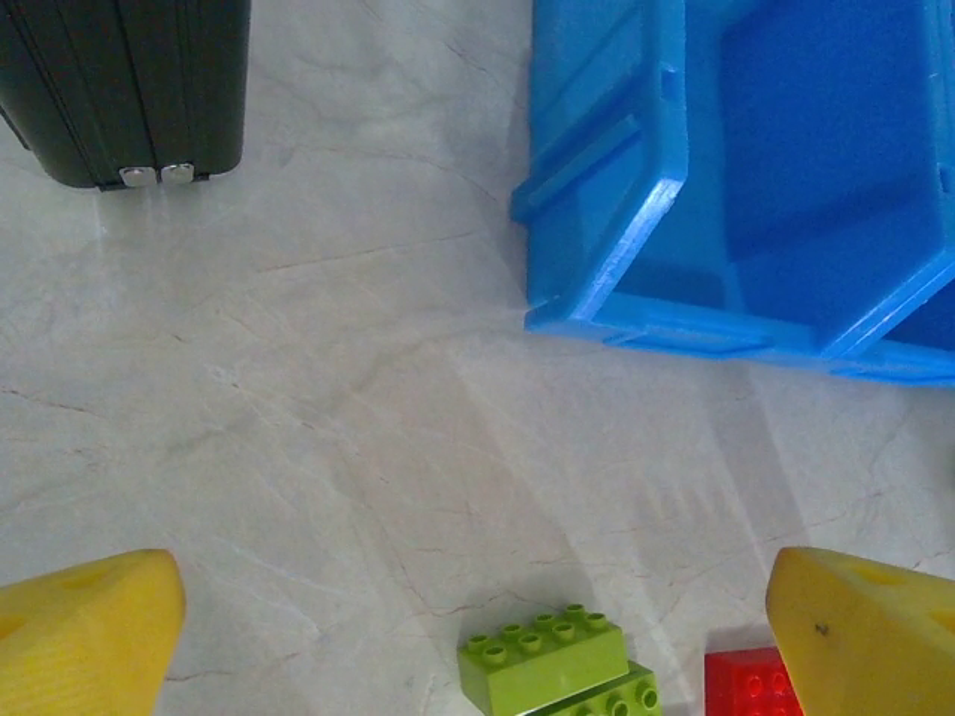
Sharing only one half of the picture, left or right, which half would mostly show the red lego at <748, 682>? Right
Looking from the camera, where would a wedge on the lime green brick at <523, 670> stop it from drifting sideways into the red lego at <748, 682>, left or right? Right
